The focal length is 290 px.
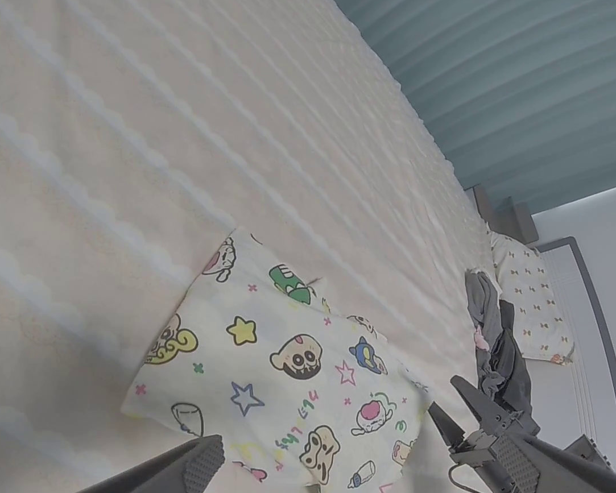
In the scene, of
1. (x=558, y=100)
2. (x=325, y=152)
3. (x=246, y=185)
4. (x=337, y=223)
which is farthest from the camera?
(x=558, y=100)

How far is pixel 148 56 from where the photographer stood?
29.8cm

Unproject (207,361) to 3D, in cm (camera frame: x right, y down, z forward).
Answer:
(-7.4, 7.9, 19.7)

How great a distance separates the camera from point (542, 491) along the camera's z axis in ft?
0.153

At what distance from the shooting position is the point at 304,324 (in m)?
0.253

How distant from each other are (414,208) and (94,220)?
634 mm

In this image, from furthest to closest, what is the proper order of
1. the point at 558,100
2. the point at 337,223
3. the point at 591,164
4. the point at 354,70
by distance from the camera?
the point at 591,164, the point at 558,100, the point at 354,70, the point at 337,223

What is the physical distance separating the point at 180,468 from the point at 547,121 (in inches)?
71.50

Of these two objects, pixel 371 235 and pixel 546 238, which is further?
pixel 546 238

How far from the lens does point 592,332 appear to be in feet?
3.036

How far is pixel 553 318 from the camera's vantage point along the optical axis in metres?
1.035

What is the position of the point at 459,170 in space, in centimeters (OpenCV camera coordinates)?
(85.7, -46.7, 156.2)

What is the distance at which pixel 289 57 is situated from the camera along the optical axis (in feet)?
1.715

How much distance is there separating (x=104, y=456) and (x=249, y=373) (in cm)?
11.7

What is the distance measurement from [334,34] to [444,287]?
76.0 cm

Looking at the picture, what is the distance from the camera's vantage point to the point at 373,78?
2.817 ft

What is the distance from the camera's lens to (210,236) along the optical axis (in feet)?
0.910

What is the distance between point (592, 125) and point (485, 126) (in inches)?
23.86

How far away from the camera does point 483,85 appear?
1182 millimetres

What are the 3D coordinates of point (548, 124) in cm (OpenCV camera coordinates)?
(119.6, -68.8, 118.2)

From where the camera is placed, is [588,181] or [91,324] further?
[588,181]

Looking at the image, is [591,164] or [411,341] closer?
[411,341]
